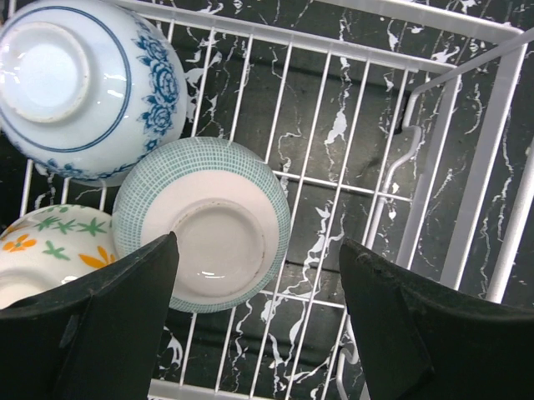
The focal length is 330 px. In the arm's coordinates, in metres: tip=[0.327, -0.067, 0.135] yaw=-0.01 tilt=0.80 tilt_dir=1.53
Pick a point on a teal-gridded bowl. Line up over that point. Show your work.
Teal-gridded bowl: pixel (204, 189)
Going straight down, the gripper lands at: (256, 237)
Offset right in the image ≈ -0.026 m
Offset up in the image ≈ 0.024 m
Image right, in the arm's axes = (cos(yaw), sin(yaw)) = (cos(-0.01), sin(-0.01)) = (1.000, -0.010)
Image up, in the arm's axes = (-sin(yaw), cos(yaw)) = (0.010, 1.000)
Move = offset right × image right + offset up × image up = -0.026 × (1.000, -0.010) + 0.024 × (0.010, 1.000) = (-0.026, 0.024) m
Goal = tip + move = (0.327, -0.067) + (-0.026, 0.024) = (0.301, -0.043) m
Length of the move = √((-0.026)² + 0.024²) = 0.035 m
Lined up to begin with (within 0.02 m)? 0.035 ≥ 0.02, so no
